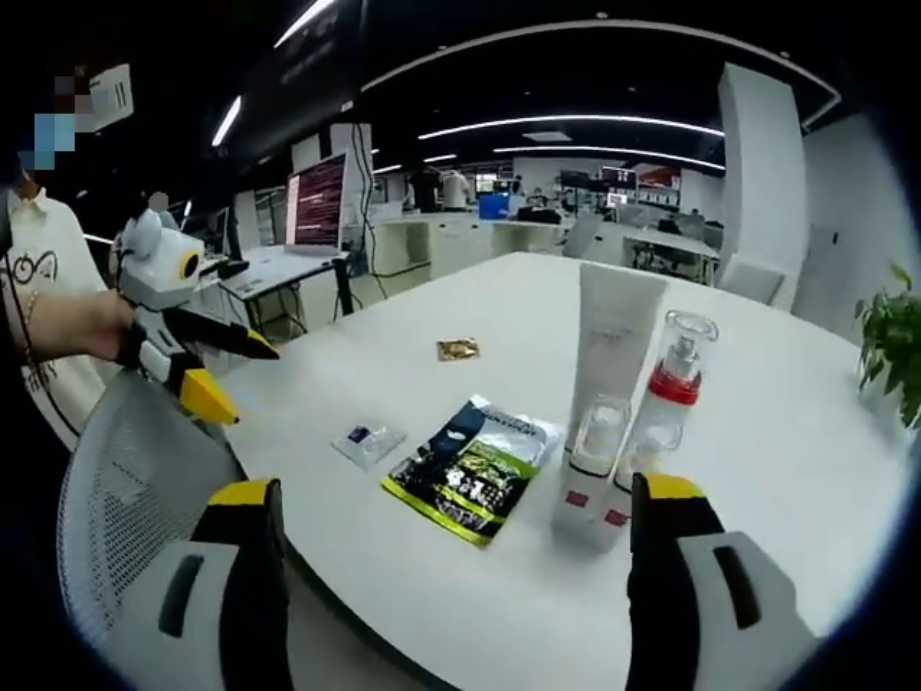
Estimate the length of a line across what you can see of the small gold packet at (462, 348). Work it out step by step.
True size ≈ 6.5 cm
Opposite edges: (438, 351), (478, 347)
Size in pixels = sqrt((478 - 438)^2 + (351 - 347)^2) = 40 px
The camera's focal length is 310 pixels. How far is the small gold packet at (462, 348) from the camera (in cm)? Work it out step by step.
Distance from the camera = focal length * true size / size in pixels = 310 * 6.5 / 40 = 50.4 cm
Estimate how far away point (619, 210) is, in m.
3.080
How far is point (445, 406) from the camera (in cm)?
36.2
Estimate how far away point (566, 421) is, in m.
0.322
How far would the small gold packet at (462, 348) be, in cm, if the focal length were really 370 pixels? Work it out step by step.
Distance from the camera = focal length * true size / size in pixels = 370 * 6.5 / 40 = 60.1 cm
